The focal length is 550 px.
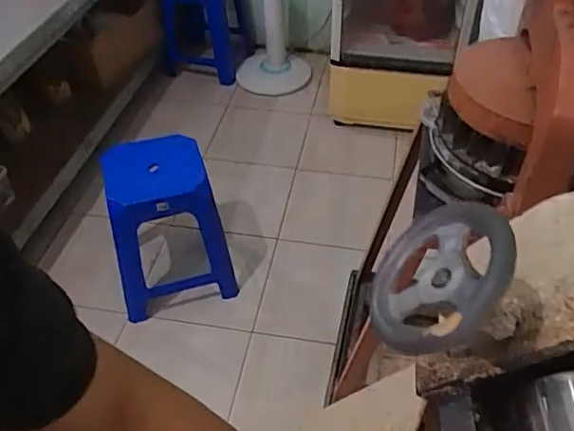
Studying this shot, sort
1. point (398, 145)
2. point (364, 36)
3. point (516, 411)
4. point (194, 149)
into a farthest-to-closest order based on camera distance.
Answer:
point (364, 36)
point (398, 145)
point (194, 149)
point (516, 411)

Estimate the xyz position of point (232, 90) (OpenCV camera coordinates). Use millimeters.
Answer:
(-273, -632, 2798)

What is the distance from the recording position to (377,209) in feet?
6.945

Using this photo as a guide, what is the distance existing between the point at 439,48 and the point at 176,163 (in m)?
1.402

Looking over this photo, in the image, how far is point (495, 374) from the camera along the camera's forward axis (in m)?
0.434

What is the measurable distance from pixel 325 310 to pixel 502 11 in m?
1.033

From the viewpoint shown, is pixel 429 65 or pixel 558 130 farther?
pixel 429 65

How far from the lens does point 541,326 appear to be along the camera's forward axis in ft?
1.362

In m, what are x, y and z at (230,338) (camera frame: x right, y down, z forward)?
(-0.180, 0.389, 1.750)

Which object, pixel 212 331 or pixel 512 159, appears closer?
pixel 512 159

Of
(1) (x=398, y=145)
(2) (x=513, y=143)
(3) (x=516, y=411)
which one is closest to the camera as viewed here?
(3) (x=516, y=411)

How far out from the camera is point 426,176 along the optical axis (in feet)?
3.344

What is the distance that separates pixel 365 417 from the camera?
1.557 metres

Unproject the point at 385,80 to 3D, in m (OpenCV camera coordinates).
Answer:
(0.429, -0.588, 2.379)

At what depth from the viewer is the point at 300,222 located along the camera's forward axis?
2.155 metres

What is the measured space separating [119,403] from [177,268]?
169.3 cm

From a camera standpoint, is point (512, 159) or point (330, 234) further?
point (330, 234)

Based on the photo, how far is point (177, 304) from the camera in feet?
5.799

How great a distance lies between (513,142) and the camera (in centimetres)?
86.3

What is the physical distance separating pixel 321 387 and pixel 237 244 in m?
0.617

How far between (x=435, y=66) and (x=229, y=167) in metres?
1.006

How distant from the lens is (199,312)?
5.902 ft

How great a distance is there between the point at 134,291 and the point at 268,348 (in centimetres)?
45.7
